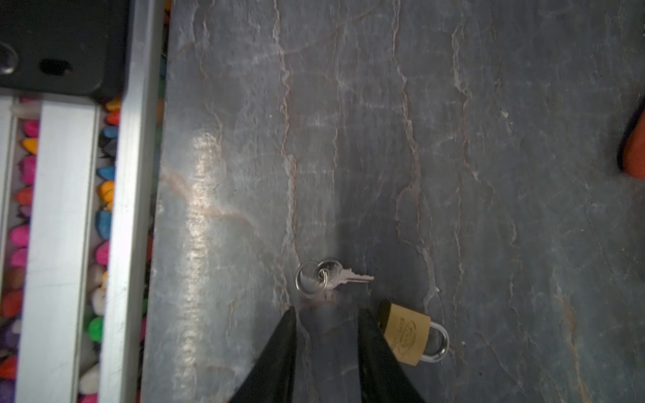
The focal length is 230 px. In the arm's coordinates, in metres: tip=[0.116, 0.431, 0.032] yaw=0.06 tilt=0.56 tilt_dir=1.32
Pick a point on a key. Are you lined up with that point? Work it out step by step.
Key: at (343, 278)
Going straight down, the gripper lands at: (314, 301)
Offset right in the image ≈ 0.016 m
Offset up in the image ≈ 0.010 m
Image right, in the arm's axes = (cos(yaw), sin(yaw)) = (cos(0.06), sin(0.06)) = (0.998, 0.060)
Image up, in the arm's axes = (-sin(yaw), cos(yaw)) = (-0.060, 0.998)
Move = offset right × image right + offset up × image up = 0.016 × (0.998, 0.060) + 0.010 × (-0.060, 0.998) = (0.015, 0.011) m
Target = tip + move = (0.116, 0.431) + (0.015, 0.011) = (0.131, 0.442) m
Length of the move = √(0.015² + 0.011²) = 0.019 m
Lined up (within 0.02 m)? 0.019 < 0.02, so yes
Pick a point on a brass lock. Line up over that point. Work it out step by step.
Brass lock: at (406, 331)
Going straight down, the gripper lands at: (314, 301)
Offset right in the image ≈ 0.045 m
Offset up in the image ≈ -0.013 m
Image right, in the arm's axes = (cos(yaw), sin(yaw)) = (cos(0.06), sin(0.06)) = (0.998, 0.060)
Image up, in the arm's axes = (-sin(yaw), cos(yaw)) = (-0.060, 0.998)
Move = offset right × image right + offset up × image up = 0.045 × (0.998, 0.060) + (-0.013) × (-0.060, 0.998) = (0.046, -0.010) m
Target = tip + move = (0.116, 0.431) + (0.046, -0.010) = (0.162, 0.421) m
Length of the move = √(0.046² + (-0.010)²) = 0.047 m
Already lined up (within 0.02 m)? 0.047 ≥ 0.02, so no
